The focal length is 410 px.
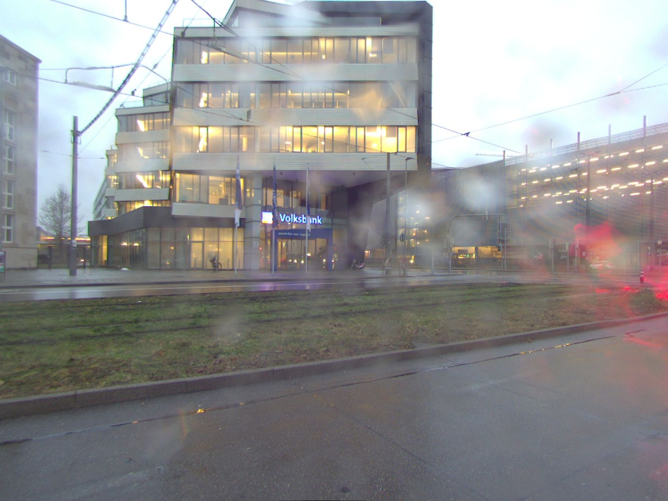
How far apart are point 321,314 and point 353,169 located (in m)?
27.8

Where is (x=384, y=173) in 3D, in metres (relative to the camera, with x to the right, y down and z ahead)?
(4.52, -6.71, 37.27)

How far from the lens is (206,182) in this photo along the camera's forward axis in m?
36.1

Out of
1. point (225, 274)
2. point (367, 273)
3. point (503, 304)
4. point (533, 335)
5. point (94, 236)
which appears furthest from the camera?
point (94, 236)

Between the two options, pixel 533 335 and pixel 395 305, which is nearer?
pixel 533 335

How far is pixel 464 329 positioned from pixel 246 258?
3046cm

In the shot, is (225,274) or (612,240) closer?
(225,274)

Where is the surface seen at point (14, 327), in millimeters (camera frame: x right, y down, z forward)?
(-5774, 1347, 7282)

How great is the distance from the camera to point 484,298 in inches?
520

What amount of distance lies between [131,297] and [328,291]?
6.70 m

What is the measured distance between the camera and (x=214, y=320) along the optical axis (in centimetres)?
818

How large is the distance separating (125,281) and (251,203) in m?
19.2

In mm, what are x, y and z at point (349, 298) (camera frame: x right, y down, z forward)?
(496, 1486, 13249)

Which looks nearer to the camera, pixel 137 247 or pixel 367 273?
pixel 367 273

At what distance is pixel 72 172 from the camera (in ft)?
77.1

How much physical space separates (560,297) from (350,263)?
27.1 m

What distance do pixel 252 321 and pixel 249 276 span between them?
1348 centimetres

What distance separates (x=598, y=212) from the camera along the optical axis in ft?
253

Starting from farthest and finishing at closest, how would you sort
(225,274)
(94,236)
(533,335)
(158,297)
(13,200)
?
1. (94,236)
2. (13,200)
3. (225,274)
4. (158,297)
5. (533,335)

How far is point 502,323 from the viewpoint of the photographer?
27.3 ft

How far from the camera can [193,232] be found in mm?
37816

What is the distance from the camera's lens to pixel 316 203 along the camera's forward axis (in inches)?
1834

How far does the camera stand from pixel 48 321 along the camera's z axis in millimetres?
7847
